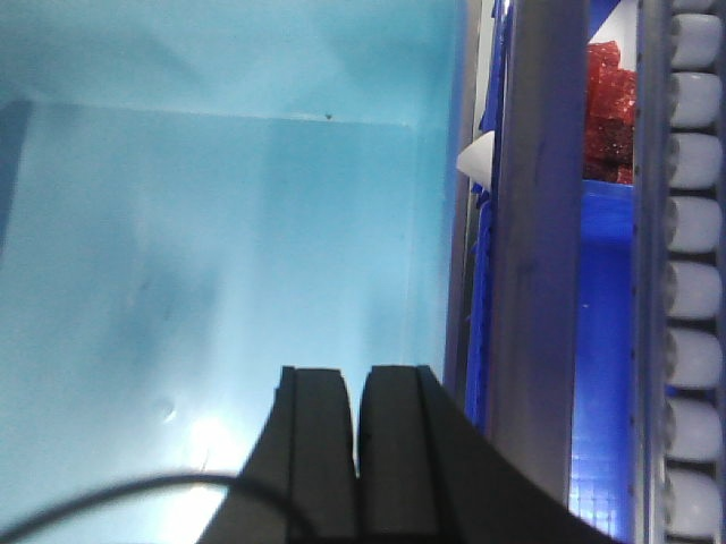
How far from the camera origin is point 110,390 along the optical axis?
255 millimetres

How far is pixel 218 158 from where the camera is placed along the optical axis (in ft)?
0.90

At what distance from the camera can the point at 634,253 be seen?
0.29 m

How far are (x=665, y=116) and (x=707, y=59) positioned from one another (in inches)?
1.36

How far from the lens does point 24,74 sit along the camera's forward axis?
0.27m

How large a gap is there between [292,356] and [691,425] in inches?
7.21

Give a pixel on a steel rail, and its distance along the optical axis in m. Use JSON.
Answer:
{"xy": [539, 227], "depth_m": 0.249}

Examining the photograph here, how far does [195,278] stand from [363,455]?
19.1 cm

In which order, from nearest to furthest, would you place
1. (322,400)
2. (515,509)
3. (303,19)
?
1. (515,509)
2. (322,400)
3. (303,19)

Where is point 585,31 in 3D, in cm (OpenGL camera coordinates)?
(10.5, 10.4, -26.6)

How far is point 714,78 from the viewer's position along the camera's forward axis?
0.28 metres

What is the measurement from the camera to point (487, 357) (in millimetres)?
241

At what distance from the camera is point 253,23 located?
22.0 centimetres

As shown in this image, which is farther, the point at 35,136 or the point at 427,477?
the point at 35,136

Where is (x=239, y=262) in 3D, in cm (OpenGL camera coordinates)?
(-5.7, -0.4, -26.3)

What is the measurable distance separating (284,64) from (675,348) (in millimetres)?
219

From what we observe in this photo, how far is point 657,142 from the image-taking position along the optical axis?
0.942 ft

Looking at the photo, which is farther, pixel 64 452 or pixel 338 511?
pixel 64 452
